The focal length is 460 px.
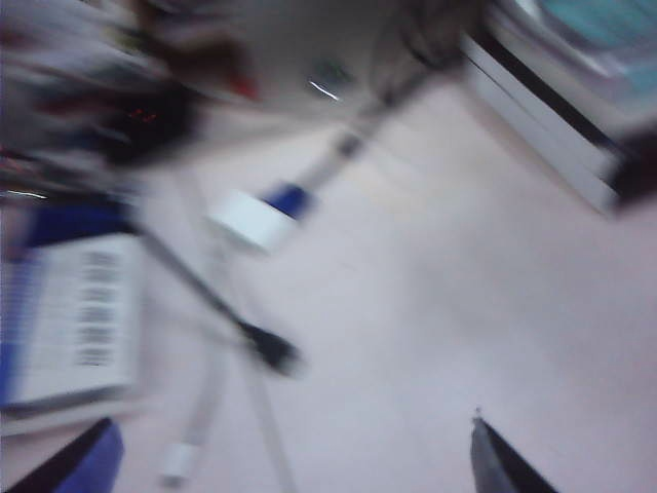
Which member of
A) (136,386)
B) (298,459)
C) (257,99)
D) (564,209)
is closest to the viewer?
(298,459)

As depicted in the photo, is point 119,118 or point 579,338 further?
point 119,118

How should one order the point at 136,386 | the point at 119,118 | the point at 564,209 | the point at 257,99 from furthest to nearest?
the point at 257,99, the point at 119,118, the point at 564,209, the point at 136,386

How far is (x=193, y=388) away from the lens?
0.321 metres

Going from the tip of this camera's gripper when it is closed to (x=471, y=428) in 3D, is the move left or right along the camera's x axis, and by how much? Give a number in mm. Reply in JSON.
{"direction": "right", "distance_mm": 94}

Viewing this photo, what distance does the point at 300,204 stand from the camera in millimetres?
409

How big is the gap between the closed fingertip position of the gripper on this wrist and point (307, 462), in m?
0.216

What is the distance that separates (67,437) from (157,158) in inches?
10.39

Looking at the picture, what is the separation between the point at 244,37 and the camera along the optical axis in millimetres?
450

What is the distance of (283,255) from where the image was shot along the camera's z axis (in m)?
0.387

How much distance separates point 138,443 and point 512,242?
1.025ft

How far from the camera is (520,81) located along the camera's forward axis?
43.0 centimetres

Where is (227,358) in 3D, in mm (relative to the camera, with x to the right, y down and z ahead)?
(-78, 79, 333)

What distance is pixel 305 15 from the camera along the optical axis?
450 mm

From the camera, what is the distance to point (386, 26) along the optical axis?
483 mm

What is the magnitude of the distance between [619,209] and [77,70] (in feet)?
1.671

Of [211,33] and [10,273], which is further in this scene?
[211,33]

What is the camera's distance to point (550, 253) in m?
0.375

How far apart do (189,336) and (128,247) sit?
9.3 cm

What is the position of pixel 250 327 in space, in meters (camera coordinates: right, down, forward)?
(-0.061, 0.056, 0.331)

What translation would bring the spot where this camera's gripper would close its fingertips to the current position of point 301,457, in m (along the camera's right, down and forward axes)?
(-0.013, 0.092, 0.196)

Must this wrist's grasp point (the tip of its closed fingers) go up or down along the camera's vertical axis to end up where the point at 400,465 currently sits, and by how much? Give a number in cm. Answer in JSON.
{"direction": "down", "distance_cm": 9.5}

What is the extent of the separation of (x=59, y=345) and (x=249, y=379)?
0.430 ft

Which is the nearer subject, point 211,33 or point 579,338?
point 579,338

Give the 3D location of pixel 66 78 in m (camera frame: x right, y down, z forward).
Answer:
(-0.257, -0.160, 0.444)

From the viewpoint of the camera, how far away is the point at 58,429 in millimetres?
309

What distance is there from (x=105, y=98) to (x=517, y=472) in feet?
1.625
